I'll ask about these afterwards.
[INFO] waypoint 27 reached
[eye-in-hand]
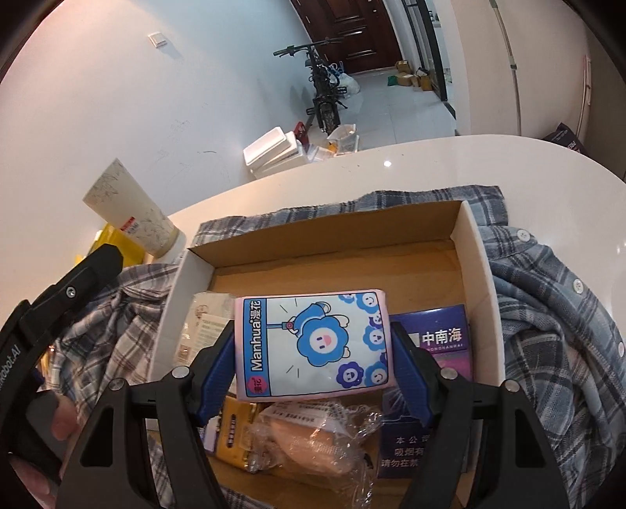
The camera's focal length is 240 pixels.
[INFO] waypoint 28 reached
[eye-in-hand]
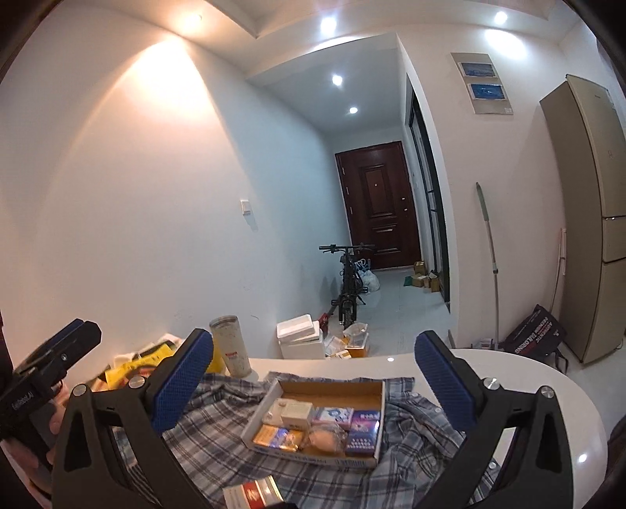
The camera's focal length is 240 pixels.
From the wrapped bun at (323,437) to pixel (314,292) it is 2091 mm.
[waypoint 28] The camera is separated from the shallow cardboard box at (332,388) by 455 mm.
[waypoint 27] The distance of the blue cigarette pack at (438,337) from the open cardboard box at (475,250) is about 52 mm.
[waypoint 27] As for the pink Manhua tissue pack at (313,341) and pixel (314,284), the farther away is pixel (314,284).
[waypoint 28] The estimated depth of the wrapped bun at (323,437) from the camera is 319 mm.
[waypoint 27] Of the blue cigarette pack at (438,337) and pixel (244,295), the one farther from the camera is pixel (244,295).
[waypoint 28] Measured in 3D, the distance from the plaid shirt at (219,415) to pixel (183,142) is 1194 mm.
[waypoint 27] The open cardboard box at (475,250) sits 111 mm from the camera.
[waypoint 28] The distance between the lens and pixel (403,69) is 1458 mm.
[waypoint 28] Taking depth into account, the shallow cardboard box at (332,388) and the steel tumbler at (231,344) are 287 mm apart.
